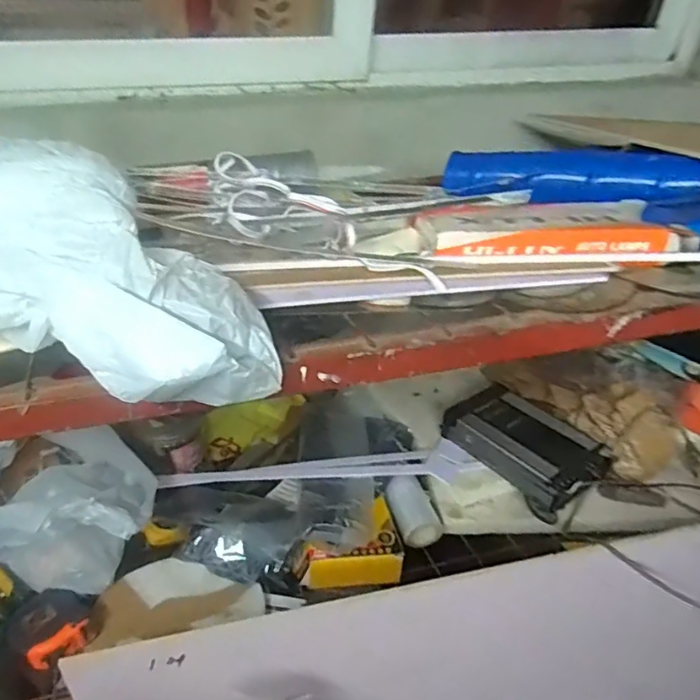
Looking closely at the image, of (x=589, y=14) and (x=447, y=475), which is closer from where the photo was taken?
(x=447, y=475)

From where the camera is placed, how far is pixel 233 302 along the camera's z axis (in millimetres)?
332

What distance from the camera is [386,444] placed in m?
0.777

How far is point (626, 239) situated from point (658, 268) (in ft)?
0.111

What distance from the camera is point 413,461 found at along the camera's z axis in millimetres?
779

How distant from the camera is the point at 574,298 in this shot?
458 mm

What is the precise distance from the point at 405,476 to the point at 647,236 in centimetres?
38.6

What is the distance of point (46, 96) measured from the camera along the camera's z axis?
2.260 ft

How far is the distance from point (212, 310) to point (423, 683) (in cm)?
53.6

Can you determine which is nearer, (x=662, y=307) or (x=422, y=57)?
(x=662, y=307)

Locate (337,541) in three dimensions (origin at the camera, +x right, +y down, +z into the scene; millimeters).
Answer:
(-19, 210, 589)

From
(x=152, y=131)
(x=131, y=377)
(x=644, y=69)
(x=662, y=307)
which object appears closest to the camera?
(x=131, y=377)

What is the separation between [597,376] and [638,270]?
0.385m

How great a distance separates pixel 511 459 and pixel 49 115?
0.739 meters

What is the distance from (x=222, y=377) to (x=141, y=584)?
0.444 m

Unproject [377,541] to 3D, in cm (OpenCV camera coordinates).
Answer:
(2.5, 22.9, 64.9)

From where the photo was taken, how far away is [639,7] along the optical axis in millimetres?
1029

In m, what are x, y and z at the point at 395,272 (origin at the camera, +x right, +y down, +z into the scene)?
(0.029, -0.056, 0.449)

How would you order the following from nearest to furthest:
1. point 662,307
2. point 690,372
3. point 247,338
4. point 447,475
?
point 247,338
point 662,307
point 447,475
point 690,372

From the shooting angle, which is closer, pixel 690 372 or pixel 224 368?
pixel 224 368

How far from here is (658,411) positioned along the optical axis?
0.812m

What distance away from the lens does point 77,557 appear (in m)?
0.580

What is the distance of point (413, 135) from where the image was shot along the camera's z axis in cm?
80.5
